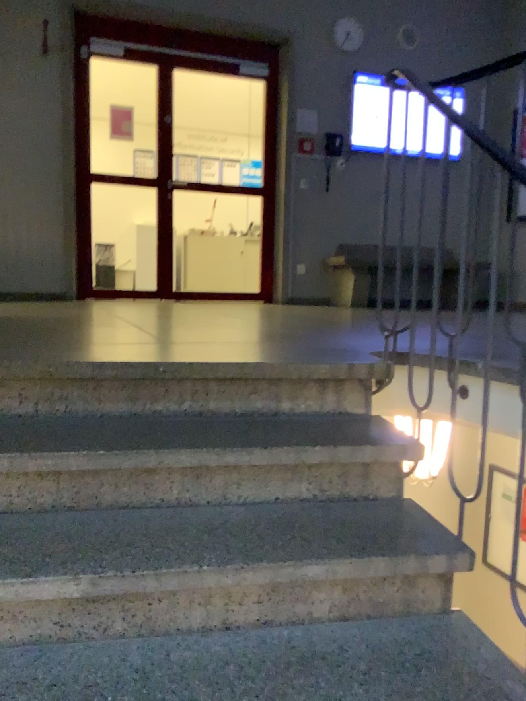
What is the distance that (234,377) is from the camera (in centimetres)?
189

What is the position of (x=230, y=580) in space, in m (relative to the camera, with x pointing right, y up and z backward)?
(-0.07, -0.49, -1.33)

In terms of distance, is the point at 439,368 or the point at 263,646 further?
the point at 439,368

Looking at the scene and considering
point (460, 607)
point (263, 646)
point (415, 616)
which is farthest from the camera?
point (460, 607)

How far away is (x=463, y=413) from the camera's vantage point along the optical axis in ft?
6.47

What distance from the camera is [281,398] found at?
75.1 inches

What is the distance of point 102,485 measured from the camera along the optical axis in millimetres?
1592

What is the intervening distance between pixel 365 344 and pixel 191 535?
1.06 metres

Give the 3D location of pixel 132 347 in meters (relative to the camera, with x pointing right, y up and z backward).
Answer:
(-0.43, 0.01, -2.06)

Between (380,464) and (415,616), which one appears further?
(380,464)

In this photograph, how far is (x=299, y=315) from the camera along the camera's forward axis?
132 inches

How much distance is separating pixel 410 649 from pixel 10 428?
3.62 ft

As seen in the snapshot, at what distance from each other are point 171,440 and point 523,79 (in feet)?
4.72

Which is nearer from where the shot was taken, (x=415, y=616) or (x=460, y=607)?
(x=415, y=616)

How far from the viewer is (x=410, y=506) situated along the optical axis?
64.8 inches

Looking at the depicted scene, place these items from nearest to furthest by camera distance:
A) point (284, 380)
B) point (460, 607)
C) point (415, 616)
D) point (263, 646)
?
point (263, 646)
point (415, 616)
point (460, 607)
point (284, 380)

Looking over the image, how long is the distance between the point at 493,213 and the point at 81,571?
1175mm

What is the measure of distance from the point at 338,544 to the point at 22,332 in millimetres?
1375

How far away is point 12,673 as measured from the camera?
1190 mm

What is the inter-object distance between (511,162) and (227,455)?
3.19 feet

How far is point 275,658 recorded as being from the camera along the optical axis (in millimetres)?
1261

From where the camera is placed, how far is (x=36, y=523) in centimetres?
147

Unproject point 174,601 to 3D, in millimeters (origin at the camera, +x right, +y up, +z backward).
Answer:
(-190, -539, -1340)
